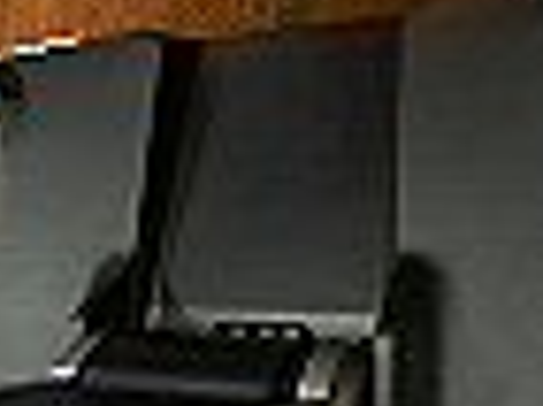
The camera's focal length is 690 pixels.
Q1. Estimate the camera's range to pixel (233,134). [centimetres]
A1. 53.2 cm

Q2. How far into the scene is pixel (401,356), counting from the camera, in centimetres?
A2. 39.1 cm

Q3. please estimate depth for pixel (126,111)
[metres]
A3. 0.536 m

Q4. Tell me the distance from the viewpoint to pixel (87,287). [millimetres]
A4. 506 mm

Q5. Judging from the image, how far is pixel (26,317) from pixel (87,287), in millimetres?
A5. 58 mm

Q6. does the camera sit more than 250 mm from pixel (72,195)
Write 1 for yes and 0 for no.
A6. 1

